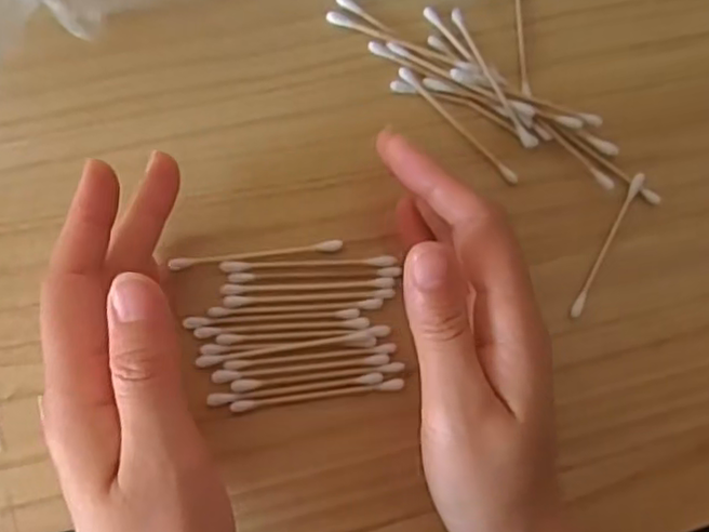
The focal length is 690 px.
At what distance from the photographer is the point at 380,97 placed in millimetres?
303

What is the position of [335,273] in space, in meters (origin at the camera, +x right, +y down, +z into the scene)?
(-0.008, 0.003, 0.292)

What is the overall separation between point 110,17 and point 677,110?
25.9 centimetres

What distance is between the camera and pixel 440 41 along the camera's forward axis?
30.8 centimetres

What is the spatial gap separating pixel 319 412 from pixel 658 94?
216mm

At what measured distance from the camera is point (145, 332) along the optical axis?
203mm

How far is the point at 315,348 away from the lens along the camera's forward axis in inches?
11.35

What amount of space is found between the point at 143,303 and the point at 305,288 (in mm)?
96

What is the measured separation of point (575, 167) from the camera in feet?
0.997

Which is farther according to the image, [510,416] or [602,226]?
[602,226]

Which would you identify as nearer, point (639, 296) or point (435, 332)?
point (435, 332)

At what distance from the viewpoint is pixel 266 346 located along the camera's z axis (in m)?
0.287

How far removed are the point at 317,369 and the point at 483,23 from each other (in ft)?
0.577

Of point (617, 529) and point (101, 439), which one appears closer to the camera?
point (101, 439)

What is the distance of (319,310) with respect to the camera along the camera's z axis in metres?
0.290

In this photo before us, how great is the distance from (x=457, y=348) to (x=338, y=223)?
9.9 centimetres

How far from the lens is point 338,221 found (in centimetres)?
29.5

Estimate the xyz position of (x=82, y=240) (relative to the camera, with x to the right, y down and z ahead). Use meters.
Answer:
(-0.088, -0.008, 0.227)

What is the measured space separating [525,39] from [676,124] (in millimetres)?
83

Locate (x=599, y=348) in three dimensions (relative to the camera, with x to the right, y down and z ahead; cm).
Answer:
(10.9, 3.7, 29.9)

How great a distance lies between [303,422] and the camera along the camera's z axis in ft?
0.940
